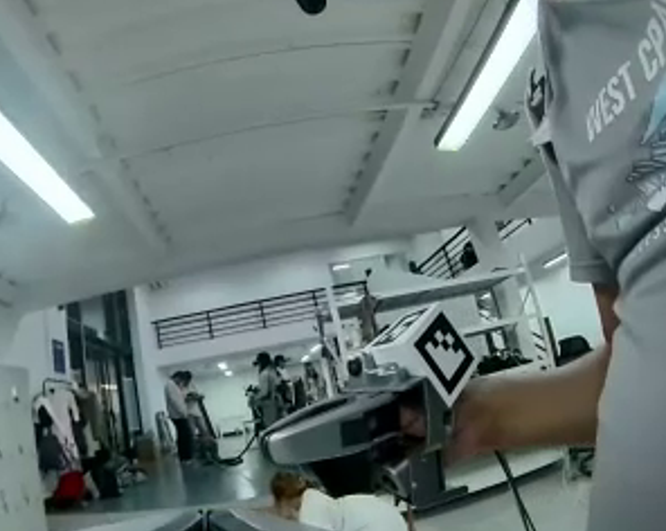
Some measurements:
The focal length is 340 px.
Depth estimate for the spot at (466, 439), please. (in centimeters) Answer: 28.5 cm
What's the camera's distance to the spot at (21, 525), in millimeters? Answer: 1383 mm
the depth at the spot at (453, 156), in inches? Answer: 130.3 in
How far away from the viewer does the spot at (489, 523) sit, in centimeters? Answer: 222.9 cm
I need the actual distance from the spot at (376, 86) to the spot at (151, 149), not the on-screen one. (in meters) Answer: 1.484 m
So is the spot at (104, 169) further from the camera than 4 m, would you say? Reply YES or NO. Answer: NO
